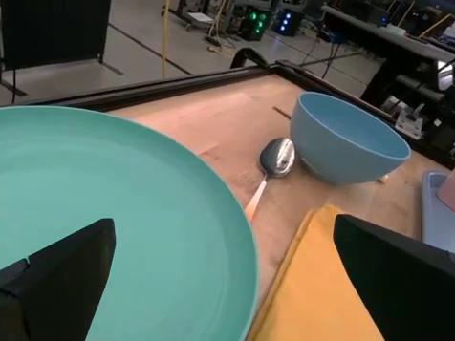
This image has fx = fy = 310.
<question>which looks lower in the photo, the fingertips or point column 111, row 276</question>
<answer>Point column 111, row 276</answer>
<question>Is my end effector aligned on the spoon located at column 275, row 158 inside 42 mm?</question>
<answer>No</answer>
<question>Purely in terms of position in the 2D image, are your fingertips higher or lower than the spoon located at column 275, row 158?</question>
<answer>Lower</answer>
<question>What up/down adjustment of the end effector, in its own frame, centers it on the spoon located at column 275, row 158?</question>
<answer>Down by 56 mm</answer>
